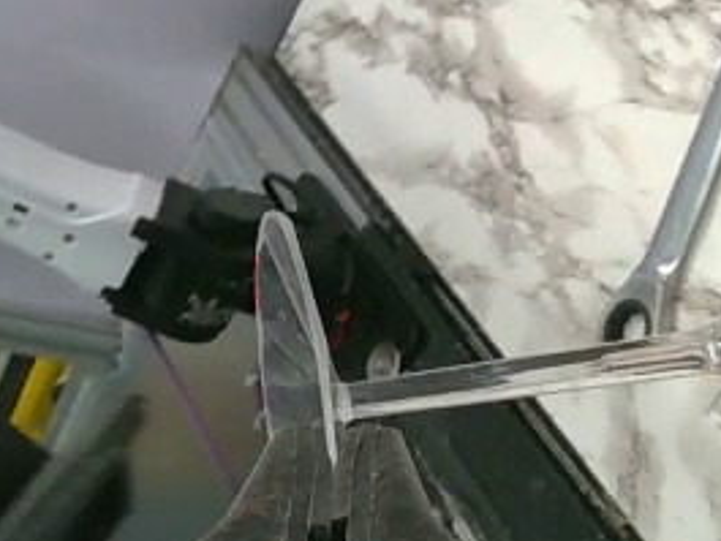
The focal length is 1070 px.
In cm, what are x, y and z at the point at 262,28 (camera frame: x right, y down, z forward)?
(-8.1, -20.0, 89.6)

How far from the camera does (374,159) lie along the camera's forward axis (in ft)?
2.314

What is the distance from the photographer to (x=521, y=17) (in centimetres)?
60.9

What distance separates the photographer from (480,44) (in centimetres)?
63.5

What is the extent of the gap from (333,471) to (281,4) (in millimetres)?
811

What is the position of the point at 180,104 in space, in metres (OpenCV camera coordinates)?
(-0.151, -0.139, 0.911)

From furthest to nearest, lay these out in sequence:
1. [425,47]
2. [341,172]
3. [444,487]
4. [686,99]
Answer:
[341,172] > [425,47] > [444,487] > [686,99]

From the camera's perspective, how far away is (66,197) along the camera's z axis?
57.2 cm

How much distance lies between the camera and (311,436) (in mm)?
132

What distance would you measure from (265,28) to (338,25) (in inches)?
5.26

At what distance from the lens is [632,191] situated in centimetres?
51.1

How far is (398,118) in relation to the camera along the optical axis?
69.1 centimetres

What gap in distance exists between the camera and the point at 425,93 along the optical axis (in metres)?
0.673

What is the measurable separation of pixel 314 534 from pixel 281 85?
75.4 cm

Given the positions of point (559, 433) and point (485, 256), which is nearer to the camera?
point (559, 433)

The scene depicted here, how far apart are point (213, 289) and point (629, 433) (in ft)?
0.811

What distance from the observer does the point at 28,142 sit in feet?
1.906

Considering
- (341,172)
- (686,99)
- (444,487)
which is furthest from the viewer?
(341,172)

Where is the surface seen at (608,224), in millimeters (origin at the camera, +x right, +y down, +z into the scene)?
(121, -22, 520)

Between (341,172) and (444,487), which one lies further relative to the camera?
(341,172)

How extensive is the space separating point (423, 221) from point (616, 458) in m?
0.213

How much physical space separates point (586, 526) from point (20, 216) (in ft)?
1.087

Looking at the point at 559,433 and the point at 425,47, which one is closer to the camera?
the point at 559,433
